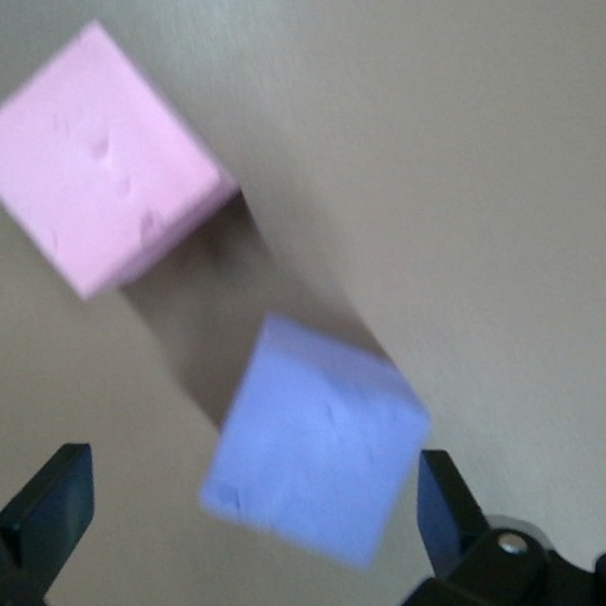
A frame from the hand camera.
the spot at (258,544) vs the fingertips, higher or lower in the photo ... lower
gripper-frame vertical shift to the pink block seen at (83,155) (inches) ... up by 3.8
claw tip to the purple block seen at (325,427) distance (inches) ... 1.3
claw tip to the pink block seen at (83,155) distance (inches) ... 4.4
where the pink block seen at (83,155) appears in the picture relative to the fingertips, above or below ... above
